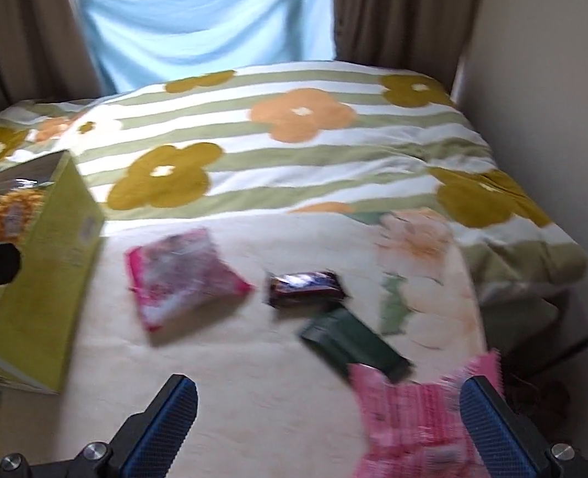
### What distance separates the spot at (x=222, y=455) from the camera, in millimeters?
Its depth is about 228 millimeters.

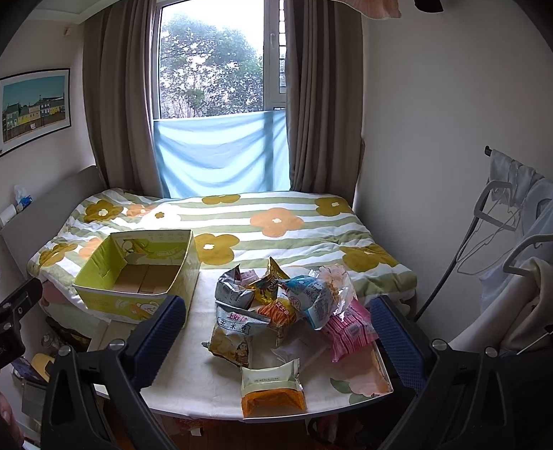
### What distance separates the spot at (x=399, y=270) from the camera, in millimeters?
Its depth is about 734 millimeters.

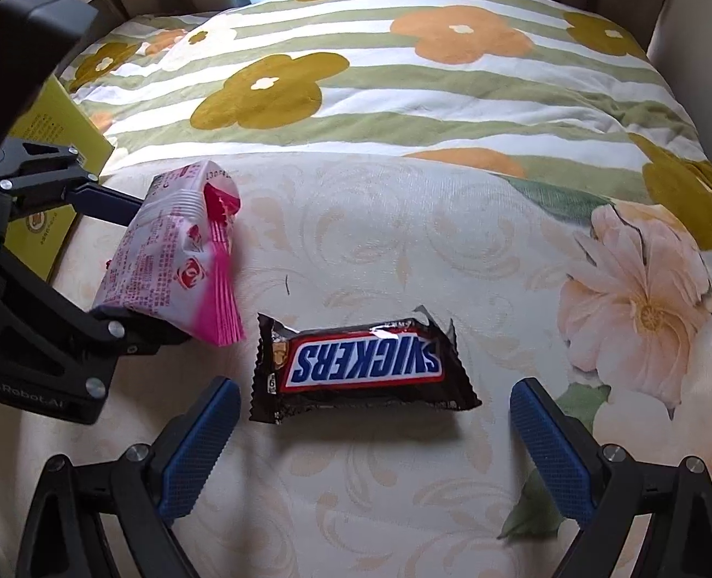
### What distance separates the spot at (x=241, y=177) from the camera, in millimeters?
Its depth is about 179 millimeters.

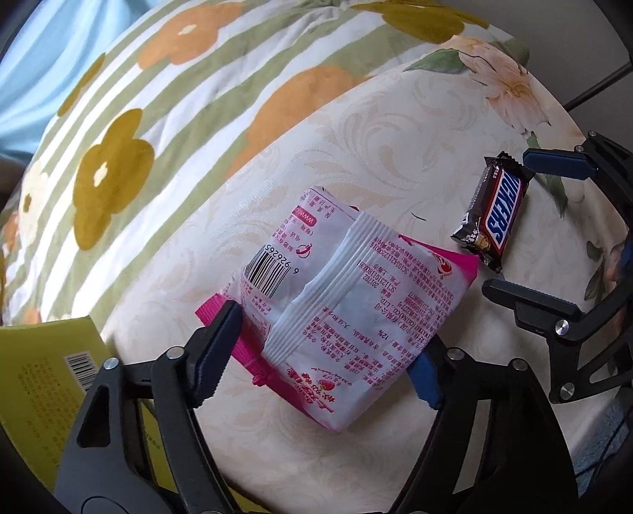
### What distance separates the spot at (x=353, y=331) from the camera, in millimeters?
Its depth is about 83 millimeters.

